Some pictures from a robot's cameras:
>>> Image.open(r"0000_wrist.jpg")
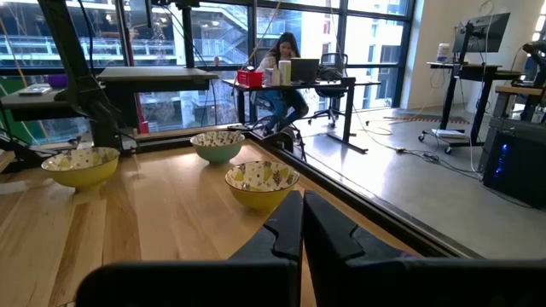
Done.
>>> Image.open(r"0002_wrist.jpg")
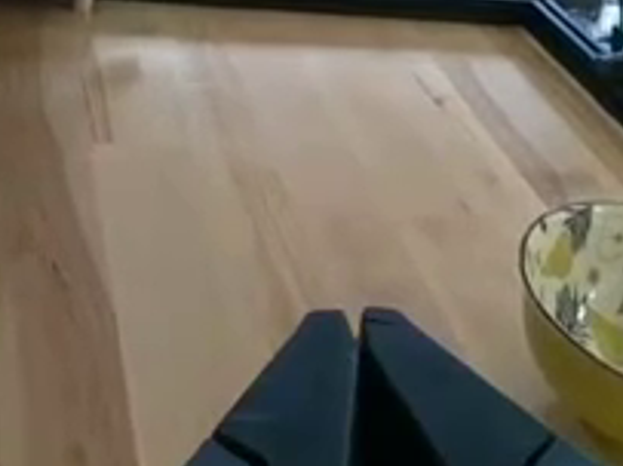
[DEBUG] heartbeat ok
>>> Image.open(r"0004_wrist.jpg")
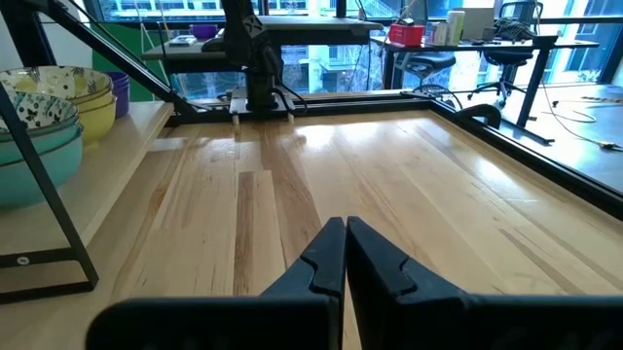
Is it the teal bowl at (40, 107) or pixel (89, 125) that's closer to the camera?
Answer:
The teal bowl at (40, 107)
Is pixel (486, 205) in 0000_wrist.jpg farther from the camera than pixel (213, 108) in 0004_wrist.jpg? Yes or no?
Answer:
Yes
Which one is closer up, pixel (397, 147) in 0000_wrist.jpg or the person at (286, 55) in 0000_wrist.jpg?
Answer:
The person at (286, 55) in 0000_wrist.jpg
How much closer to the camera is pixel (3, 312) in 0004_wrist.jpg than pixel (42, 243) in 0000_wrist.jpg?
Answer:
0.13 metres
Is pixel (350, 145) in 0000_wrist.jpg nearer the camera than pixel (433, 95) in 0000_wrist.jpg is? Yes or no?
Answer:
Yes
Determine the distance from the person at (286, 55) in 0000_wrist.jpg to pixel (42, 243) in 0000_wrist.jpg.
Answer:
Around 2.59 metres
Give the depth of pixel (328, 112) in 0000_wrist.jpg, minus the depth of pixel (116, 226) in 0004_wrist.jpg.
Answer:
3.75 metres
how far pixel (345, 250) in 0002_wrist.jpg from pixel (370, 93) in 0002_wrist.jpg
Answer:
Around 0.16 metres
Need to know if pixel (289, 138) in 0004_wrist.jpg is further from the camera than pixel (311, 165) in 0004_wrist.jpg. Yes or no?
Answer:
Yes
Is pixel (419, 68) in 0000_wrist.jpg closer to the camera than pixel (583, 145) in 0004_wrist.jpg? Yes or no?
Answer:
No
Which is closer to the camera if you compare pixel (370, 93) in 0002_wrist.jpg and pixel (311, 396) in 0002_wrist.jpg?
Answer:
Pixel (311, 396) in 0002_wrist.jpg
